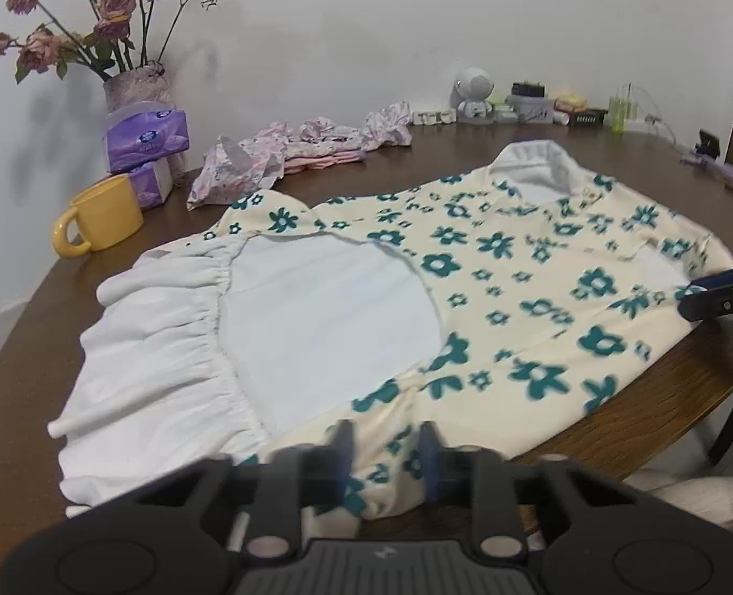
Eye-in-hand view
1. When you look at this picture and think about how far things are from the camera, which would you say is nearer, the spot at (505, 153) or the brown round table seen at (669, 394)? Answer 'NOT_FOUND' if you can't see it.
The brown round table seen at (669, 394) is closest.
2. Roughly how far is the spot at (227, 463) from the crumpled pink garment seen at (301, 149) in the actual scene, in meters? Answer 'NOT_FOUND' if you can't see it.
roughly 0.553 metres
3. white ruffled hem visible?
yes
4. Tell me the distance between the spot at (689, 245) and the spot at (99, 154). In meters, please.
Approximately 0.983 metres.
